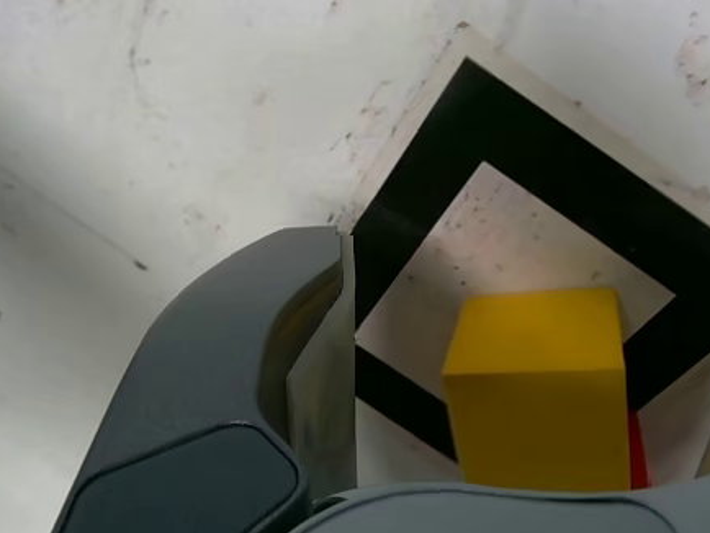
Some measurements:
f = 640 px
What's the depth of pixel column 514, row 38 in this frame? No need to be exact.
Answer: around 15 cm
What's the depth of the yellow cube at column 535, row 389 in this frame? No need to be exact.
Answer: around 14 cm
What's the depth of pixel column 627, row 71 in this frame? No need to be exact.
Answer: around 15 cm
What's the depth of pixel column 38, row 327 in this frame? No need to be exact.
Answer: around 24 cm
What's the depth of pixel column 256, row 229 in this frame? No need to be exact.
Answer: around 19 cm
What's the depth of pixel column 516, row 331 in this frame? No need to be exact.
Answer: around 16 cm
